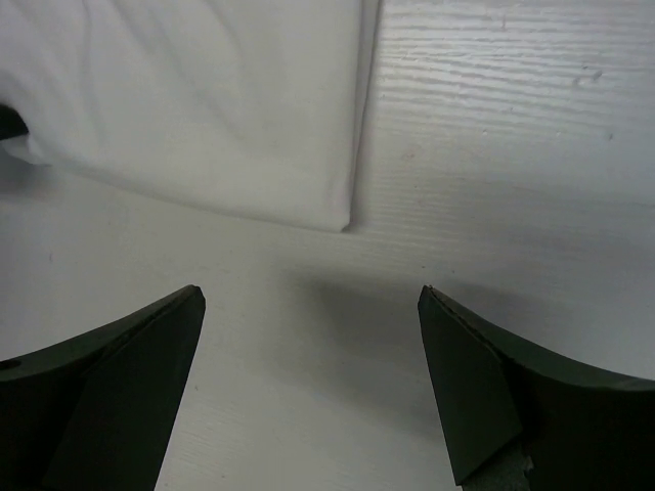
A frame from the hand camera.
Distance (the surface at (236,62), the surface at (516,414)) ... 195 mm
far object the surface at (241,336) vs the surface at (610,93) ... the surface at (241,336)
depth to the surface at (392,289) ... 200 mm
camera depth of the surface at (411,417) ... 213 mm
viewer distance to the surface at (516,414) ... 74 mm
distance from camera to the surface at (533,68) ... 156 mm
estimated depth of the surface at (236,62) ... 200 mm
